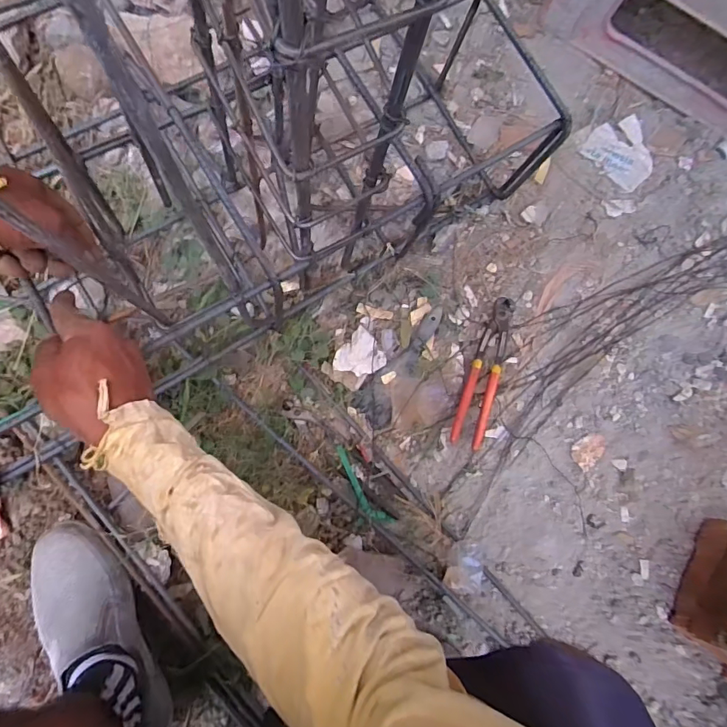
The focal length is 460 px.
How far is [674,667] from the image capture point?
2.074ft

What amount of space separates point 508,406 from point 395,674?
1.509ft

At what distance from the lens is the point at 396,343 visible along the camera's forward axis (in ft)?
2.19

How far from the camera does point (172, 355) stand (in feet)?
2.10

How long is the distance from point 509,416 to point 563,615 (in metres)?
0.27

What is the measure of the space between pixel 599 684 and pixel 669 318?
0.59 meters

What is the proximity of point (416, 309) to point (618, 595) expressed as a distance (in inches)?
19.01

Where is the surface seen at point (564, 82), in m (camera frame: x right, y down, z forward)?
(0.327, -0.458, 0.756)

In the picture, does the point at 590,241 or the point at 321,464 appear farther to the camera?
the point at 590,241

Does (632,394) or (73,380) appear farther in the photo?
(632,394)

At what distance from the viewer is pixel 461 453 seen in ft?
2.14

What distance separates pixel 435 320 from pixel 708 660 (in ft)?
1.94

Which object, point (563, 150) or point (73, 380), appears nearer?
point (73, 380)

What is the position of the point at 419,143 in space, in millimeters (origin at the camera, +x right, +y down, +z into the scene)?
(86, -336, 708)

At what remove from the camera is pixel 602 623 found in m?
0.63

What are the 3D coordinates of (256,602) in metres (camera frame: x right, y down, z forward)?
(-0.067, 0.149, 0.289)

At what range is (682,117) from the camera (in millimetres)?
739

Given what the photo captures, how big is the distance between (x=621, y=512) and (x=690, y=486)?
0.380 ft

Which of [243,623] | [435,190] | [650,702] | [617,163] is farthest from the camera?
[617,163]

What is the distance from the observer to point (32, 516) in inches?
22.58

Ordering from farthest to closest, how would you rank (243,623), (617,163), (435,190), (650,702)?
(617,163) > (650,702) > (435,190) > (243,623)

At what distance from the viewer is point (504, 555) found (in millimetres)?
637

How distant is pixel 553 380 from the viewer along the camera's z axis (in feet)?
2.21
